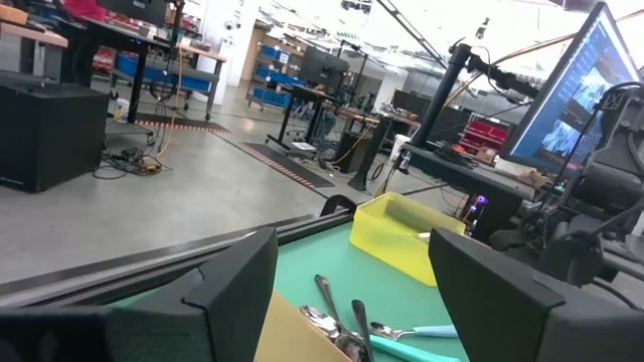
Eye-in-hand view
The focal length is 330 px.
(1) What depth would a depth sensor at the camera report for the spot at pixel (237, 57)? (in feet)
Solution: 18.7
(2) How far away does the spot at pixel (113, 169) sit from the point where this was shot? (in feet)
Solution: 8.2
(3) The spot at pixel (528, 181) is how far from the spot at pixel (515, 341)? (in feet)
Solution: 4.8
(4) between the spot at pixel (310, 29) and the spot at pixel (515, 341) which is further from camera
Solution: spot at pixel (310, 29)
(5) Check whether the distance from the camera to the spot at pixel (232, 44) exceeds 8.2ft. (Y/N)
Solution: Y
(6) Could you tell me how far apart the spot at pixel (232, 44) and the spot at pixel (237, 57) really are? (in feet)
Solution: 1.0
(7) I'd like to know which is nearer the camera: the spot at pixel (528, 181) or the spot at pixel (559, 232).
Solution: spot at pixel (559, 232)
